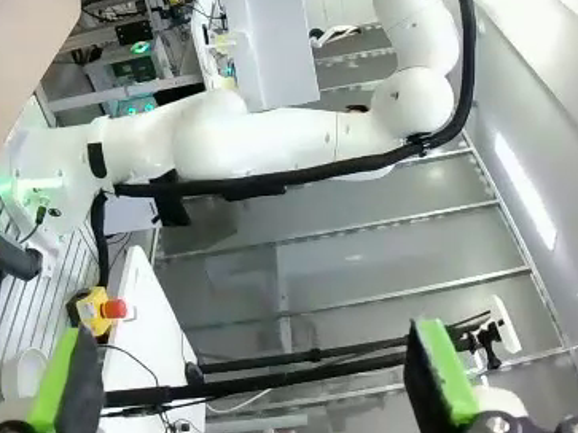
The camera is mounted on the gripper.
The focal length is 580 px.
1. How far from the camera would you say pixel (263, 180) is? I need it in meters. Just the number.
0.90
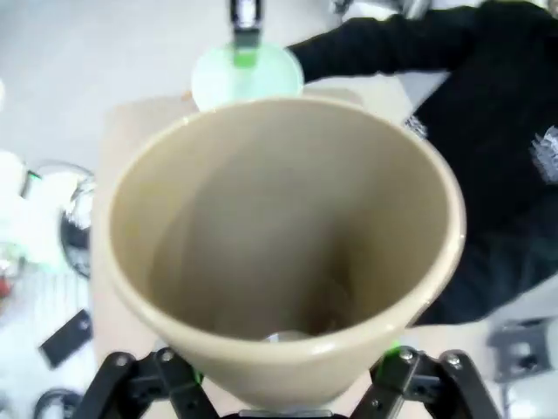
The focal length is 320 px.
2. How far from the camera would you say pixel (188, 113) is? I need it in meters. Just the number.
0.61
